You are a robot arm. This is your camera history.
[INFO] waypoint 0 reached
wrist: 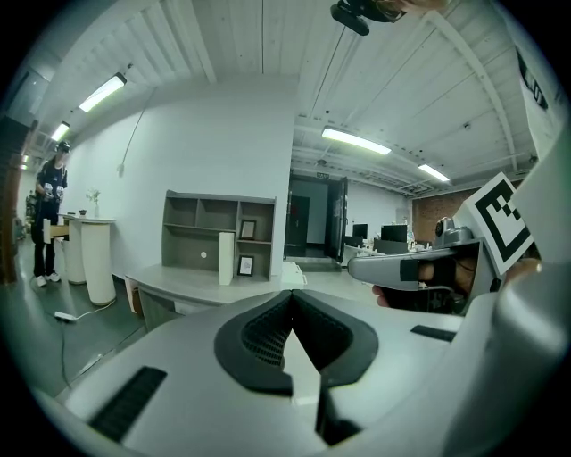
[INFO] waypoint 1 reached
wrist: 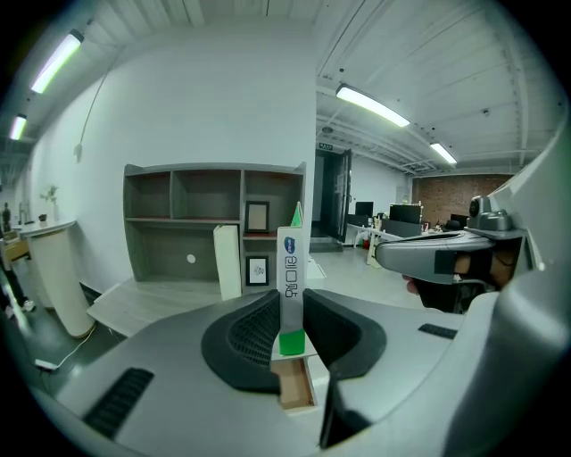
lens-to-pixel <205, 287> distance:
0.573 meters.
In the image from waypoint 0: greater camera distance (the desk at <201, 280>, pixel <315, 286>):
Pixel <315, 286>.
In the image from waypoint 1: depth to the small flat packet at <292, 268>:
0.113 meters.
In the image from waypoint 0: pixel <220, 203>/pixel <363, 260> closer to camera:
Pixel <363, 260>.
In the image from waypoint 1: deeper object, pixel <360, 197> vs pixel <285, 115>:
Pixel <360, 197>.
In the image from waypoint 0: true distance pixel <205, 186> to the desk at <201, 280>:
0.715 meters.
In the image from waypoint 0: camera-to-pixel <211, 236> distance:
0.981 meters.
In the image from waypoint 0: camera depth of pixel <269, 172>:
1.031 meters.
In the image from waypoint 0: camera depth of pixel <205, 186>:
0.965 meters.
